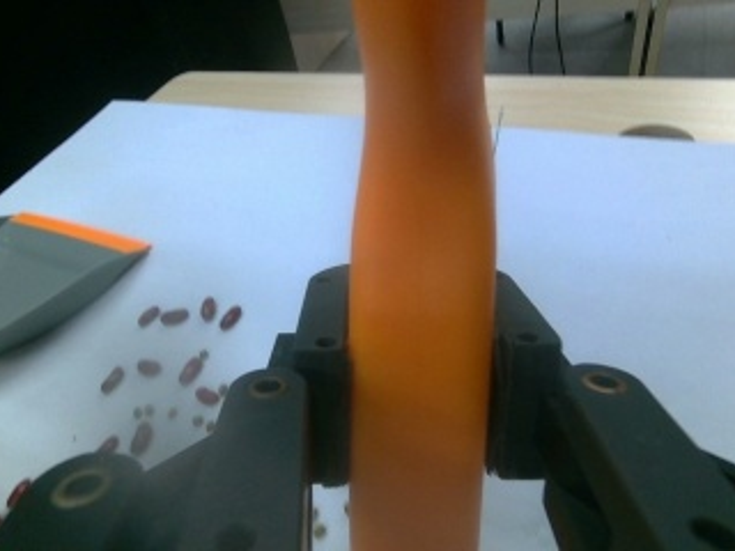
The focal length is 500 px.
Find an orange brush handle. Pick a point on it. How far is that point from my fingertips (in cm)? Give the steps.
Where the fingertips would meet: pixel (399, 312), depth ≈ 11.2 cm
Orange brush handle: pixel (423, 246), depth ≈ 7.5 cm
Ahead = object depth − fingertip depth = 7.5 − 11.2 = -3.7 cm
Right of the fingertips ≈ 0.1 cm
Down from the fingertips ≈ -1.3 cm
Distance = √(ahead² + right² + down²) = √((-3.7)² + 0.1² + (-1.3)²) = 3.9 cm
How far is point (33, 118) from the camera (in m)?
1.00
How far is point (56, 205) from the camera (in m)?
0.45
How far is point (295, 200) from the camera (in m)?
0.36
